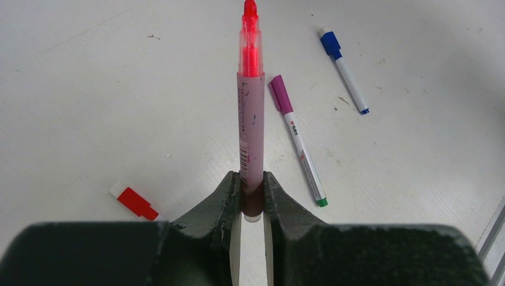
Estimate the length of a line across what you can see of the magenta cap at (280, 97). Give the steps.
Real size ≈ 3.9 cm
Opposite edges: (274, 77), (286, 113)
Size in pixels = √((286 - 274)² + (113 - 77)²) = 38 px
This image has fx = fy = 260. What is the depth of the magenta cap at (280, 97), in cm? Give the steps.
Distance = focal length × real size / size in pixels = 260 × 3.9 / 38 = 26.7 cm
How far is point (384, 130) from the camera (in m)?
0.299
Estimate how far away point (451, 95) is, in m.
0.342
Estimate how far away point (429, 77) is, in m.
0.338
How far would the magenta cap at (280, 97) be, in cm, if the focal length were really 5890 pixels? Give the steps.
Distance = focal length × real size / size in pixels = 5890 × 3.9 / 38 = 604.5 cm
